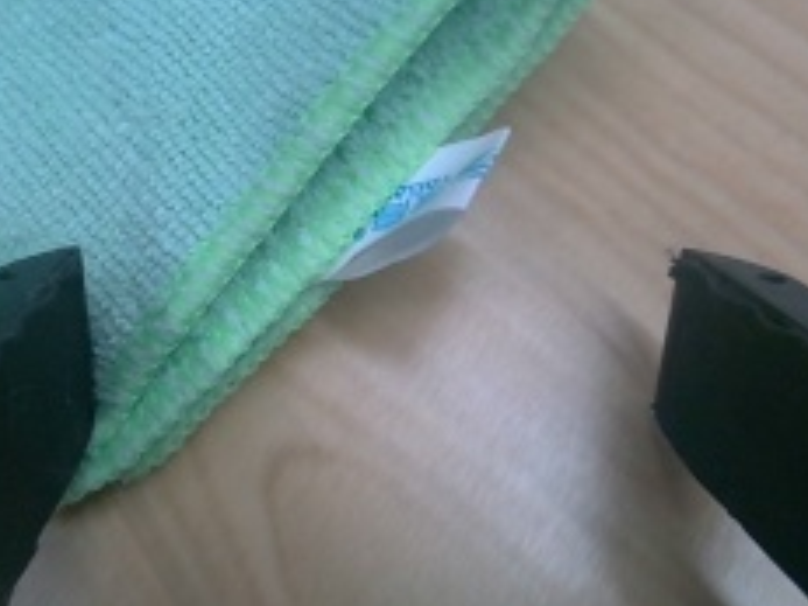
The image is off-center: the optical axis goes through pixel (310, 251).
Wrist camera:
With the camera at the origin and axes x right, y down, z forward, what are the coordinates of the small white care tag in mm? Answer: [14, -5, 88]
